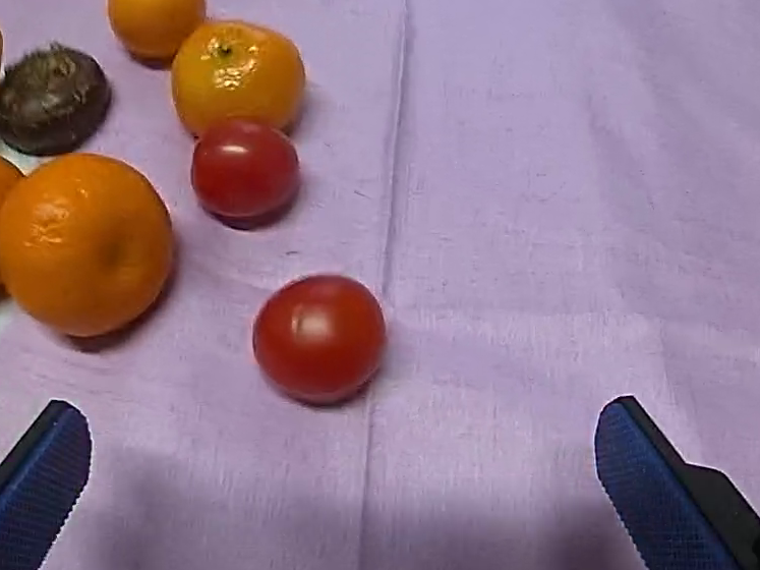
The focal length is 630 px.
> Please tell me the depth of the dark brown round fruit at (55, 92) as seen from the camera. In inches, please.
7.3 inches
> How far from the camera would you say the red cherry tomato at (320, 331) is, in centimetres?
13.7 centimetres
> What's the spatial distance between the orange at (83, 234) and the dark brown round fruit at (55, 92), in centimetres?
7.8 centimetres
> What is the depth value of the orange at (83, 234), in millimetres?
134 millimetres
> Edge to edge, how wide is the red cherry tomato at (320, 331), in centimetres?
3.0 centimetres
